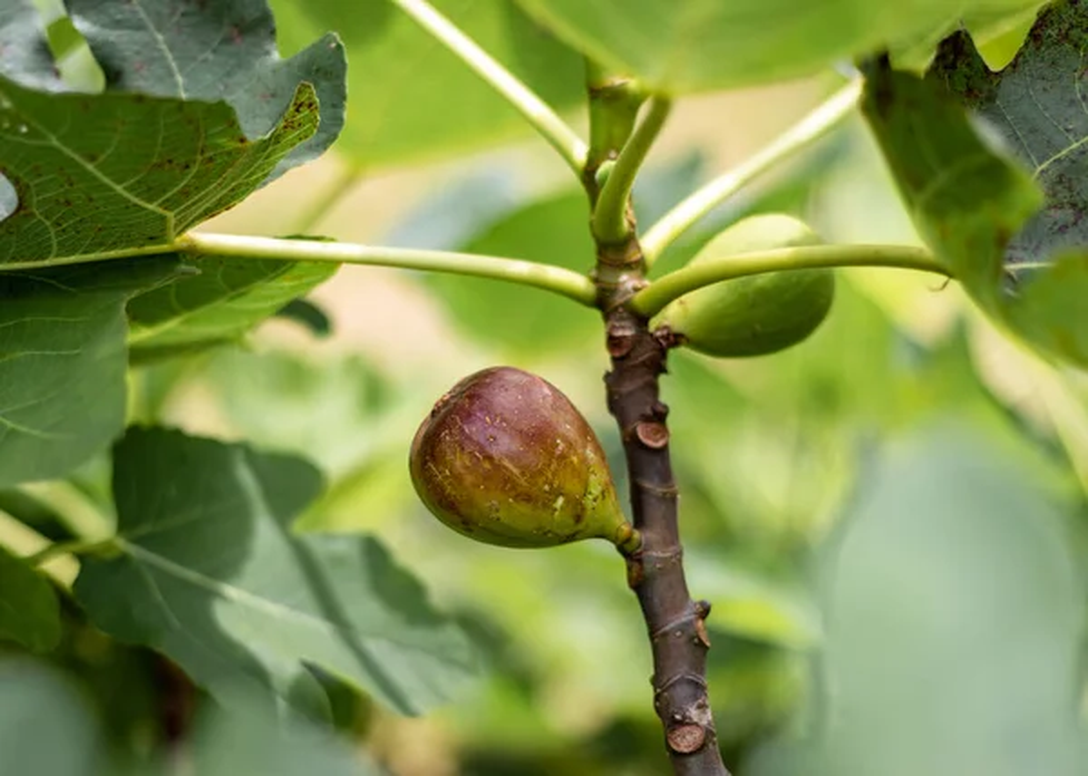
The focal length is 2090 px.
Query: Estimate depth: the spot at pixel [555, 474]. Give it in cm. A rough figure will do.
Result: 46
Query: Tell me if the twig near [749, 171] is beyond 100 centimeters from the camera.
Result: no
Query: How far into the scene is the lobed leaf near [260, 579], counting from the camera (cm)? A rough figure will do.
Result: 54
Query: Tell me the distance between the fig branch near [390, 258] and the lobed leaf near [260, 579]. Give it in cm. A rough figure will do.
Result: 11
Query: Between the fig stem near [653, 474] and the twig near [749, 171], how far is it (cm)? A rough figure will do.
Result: 9
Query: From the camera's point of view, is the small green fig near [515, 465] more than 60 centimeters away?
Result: no
